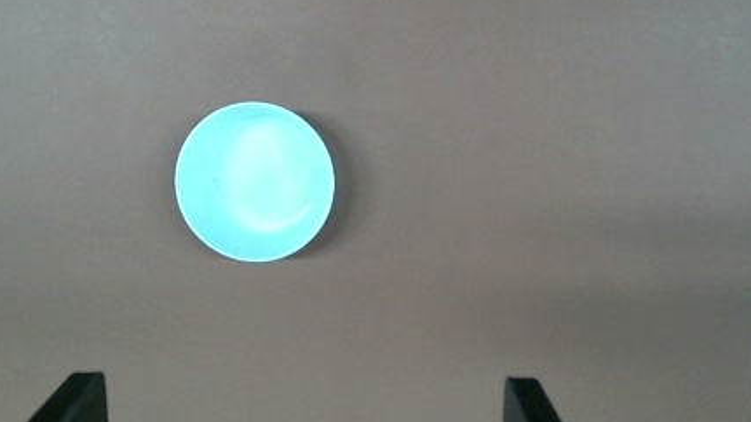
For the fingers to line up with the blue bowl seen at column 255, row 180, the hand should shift 6.7 cm to the left.
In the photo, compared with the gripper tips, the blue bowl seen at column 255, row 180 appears higher.
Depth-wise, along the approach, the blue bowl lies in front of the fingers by 38.0 cm.
